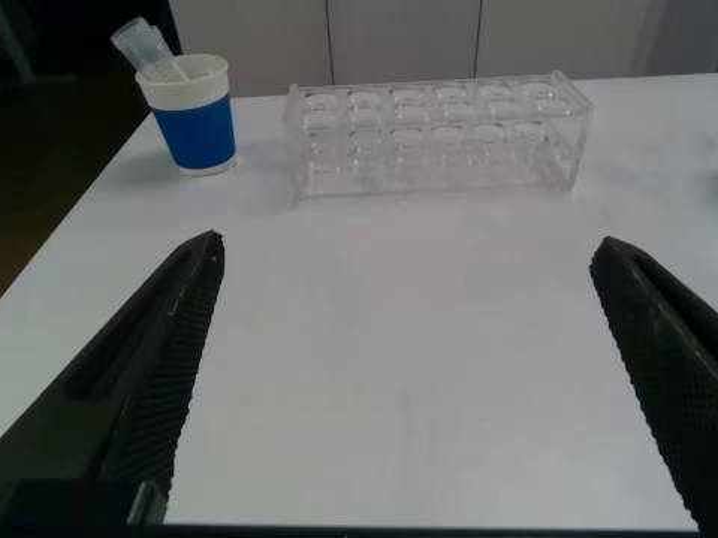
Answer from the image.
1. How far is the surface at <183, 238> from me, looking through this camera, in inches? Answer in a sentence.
From the viewpoint of this photo, the surface at <183, 238> is 15.2 in away.
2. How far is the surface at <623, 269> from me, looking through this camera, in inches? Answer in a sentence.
From the viewpoint of this photo, the surface at <623, 269> is 4.1 in away.
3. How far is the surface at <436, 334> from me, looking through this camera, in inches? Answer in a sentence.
From the viewpoint of this photo, the surface at <436, 334> is 11.7 in away.
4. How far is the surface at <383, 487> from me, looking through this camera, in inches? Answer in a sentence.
From the viewpoint of this photo, the surface at <383, 487> is 8.9 in away.
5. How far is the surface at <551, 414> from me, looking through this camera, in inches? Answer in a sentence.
From the viewpoint of this photo, the surface at <551, 414> is 9.8 in away.
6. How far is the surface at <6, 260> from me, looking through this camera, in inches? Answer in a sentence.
From the viewpoint of this photo, the surface at <6, 260> is 64.8 in away.
